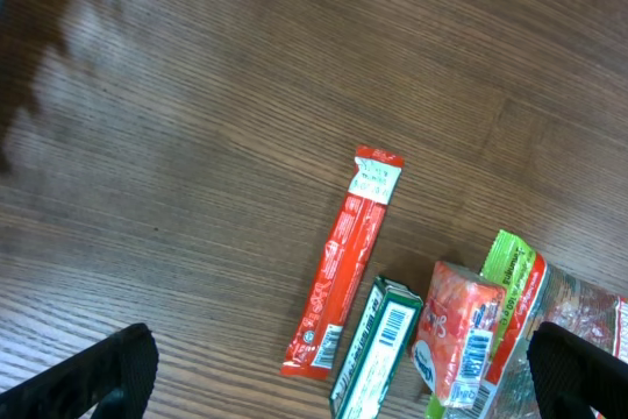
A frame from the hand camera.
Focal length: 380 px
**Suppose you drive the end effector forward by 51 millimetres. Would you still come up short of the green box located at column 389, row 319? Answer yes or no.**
yes

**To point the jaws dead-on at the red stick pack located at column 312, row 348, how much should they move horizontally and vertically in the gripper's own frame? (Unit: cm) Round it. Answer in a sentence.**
In the end effector's frame, pointing the fingers straight at the red stick pack located at column 312, row 348 calls for a shift of 2 centimetres to the left and 11 centimetres down.

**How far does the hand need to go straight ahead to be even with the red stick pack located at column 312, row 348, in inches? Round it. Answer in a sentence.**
Only counting the approach direction, the red stick pack located at column 312, row 348 is forward of the fingertip plane by 4 inches.

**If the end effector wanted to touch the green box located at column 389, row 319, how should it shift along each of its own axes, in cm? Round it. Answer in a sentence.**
Measured from the fingertips in the gripper frame, the green box located at column 389, row 319 lies 3 centimetres to the right, 8 centimetres down and 10 centimetres forward.

